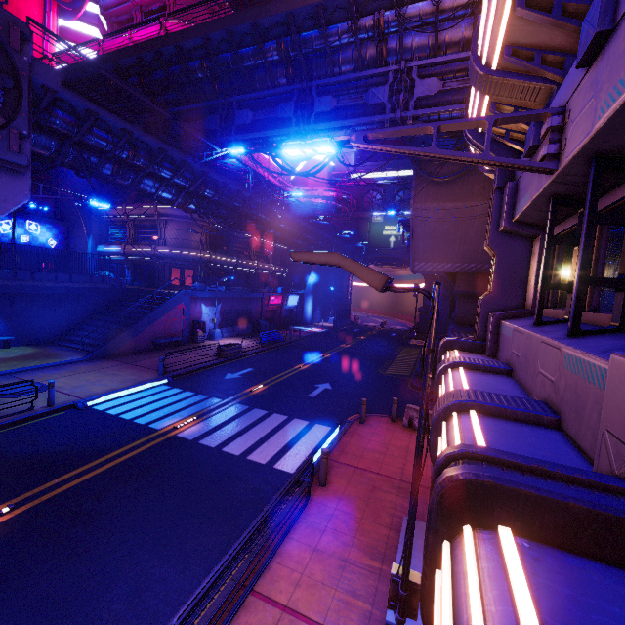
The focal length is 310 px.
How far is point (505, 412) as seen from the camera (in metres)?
2.63

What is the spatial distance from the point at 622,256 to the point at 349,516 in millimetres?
7871

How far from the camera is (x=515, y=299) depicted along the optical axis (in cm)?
562

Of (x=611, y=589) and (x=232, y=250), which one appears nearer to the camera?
(x=611, y=589)

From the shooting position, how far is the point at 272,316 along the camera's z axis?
141 ft

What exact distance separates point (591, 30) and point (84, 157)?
58.7ft

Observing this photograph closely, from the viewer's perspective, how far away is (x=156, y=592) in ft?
19.1

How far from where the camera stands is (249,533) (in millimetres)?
5559

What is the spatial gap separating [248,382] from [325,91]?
16.6 m

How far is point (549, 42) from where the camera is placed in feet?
11.3

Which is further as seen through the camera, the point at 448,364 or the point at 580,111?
the point at 448,364

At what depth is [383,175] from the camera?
50344 mm

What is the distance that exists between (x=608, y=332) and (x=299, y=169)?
5717cm

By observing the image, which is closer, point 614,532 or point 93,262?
point 614,532

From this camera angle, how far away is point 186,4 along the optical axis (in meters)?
33.1

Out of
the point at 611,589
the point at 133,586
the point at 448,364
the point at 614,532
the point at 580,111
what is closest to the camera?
the point at 611,589

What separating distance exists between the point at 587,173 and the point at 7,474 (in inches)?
550

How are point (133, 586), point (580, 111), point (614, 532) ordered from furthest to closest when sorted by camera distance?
point (133, 586), point (580, 111), point (614, 532)

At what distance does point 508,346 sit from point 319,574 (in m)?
5.71

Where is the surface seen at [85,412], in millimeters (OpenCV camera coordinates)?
(-9445, 4164, 13000)

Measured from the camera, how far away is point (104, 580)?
598 centimetres

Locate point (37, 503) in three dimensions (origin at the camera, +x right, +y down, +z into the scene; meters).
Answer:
(-6.86, 4.77, 7.80)

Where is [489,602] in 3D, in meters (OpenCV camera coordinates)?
(0.59, 0.96, 1.04)
